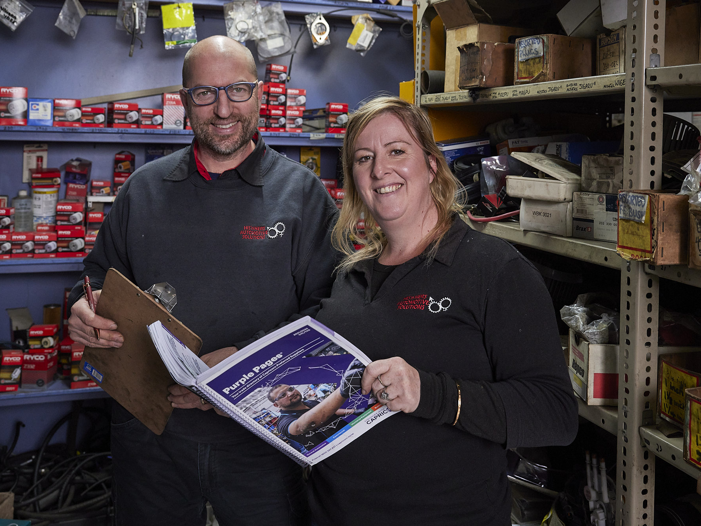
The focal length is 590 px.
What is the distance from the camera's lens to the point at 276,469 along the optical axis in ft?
5.75

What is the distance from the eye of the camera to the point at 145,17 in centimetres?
317

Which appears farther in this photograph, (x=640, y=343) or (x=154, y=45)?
(x=154, y=45)

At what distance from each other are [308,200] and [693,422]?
3.84 ft

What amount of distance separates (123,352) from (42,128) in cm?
184

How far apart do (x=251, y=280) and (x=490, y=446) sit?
0.84m

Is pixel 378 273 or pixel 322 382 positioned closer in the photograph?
pixel 322 382

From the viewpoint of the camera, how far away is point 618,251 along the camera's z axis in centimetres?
140

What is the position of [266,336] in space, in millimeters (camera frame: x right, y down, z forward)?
(-151, 132, 1066)

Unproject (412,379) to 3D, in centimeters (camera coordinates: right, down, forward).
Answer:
(12, 22, 112)

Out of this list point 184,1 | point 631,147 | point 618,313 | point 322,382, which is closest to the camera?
point 322,382

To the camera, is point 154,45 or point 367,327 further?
point 154,45

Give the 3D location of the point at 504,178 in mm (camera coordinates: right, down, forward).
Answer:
(563, -307, 2159)

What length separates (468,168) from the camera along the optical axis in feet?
7.76

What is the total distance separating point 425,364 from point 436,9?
1.51 metres

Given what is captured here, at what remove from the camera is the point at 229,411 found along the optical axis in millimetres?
1172

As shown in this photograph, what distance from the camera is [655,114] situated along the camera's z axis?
1394mm

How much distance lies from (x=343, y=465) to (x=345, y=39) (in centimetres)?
309

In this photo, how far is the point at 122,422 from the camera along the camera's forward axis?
1.81 metres

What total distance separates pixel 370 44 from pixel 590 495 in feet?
8.96

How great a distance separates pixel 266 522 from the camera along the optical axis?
1.74m

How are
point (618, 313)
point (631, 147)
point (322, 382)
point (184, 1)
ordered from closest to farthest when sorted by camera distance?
point (322, 382)
point (631, 147)
point (618, 313)
point (184, 1)

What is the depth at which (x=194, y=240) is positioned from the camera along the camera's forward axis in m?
1.76
